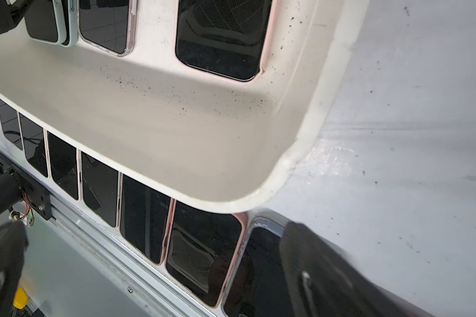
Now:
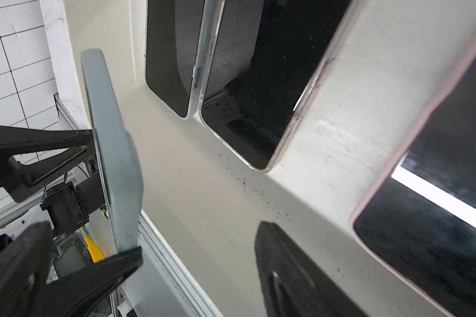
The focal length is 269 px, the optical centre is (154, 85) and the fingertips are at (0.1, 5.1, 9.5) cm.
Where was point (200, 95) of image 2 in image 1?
[77, 18]
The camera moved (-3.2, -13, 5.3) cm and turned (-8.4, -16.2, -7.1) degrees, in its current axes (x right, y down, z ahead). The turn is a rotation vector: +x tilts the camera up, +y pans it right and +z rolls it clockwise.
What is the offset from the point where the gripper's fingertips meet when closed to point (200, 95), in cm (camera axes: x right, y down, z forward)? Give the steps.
Match in image 1: (77, 18)
Lens distortion: small
With the camera's turn undone = (77, 18) rotated by (8.4, 16.2, 7.1) degrees = (165, -27)
Disparity in y = -27 - 95 = -122 px
Pixels from centre = -27 - 85 = -112 px
Depth = (focal length * move down - pixels from centre * move ahead) / disparity = (269 * (-13) - (-112) * 5.3) / (-122) = (-3497 - (-593.6)) / (-122) = -2903.4 / (-122) = 23.8 cm
Right of the camera = (x - centre x) * depth / focal length = (200 - 154) * 23.8 / 269 = 4.1 cm
Down from the camera = (y - centre y) * depth / focal length = (95 - 85) * 23.8 / 269 = 0.9 cm
From the fingertips = (right, down, depth) - fingertips = (4.1, 0.9, 23.8) - (0.1, 5.1, 9.5) = (4.0, -4.2, 14.3) cm
Between the fingers? no
